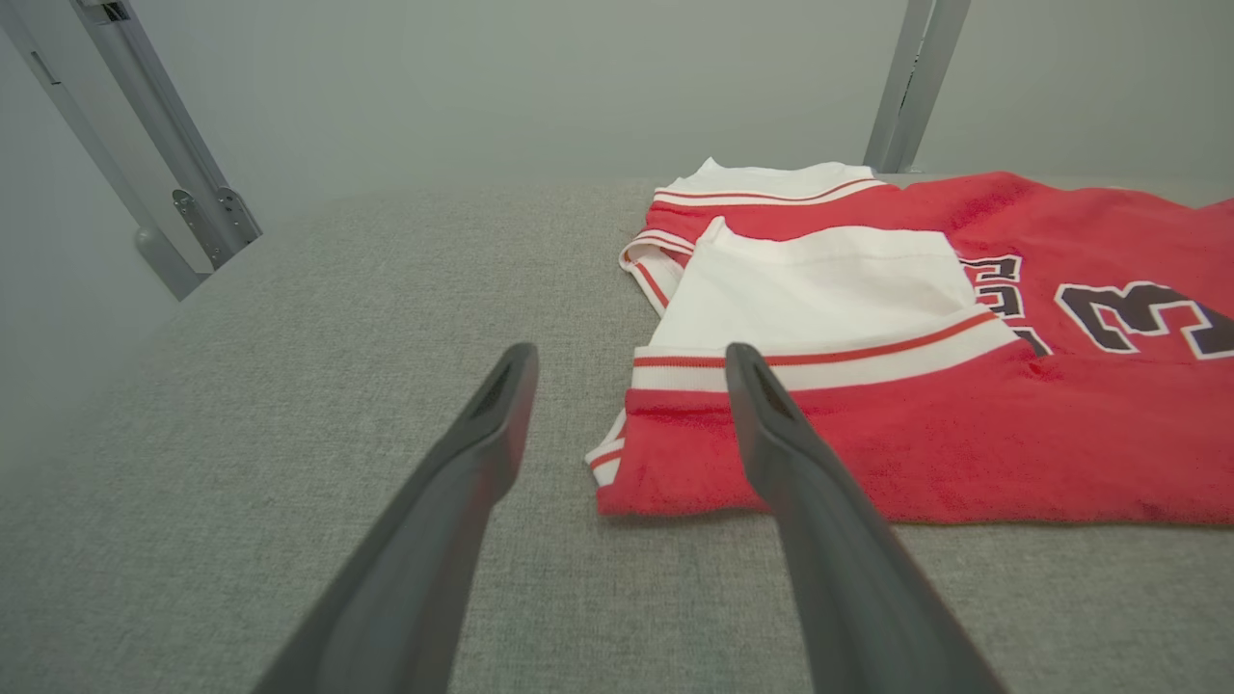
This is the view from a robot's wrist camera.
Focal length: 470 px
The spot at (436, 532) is 10cm above the tabletop.
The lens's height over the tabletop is 16cm.
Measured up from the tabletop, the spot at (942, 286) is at 3cm.
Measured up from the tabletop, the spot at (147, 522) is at 0cm.
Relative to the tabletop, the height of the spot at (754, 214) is 0cm.
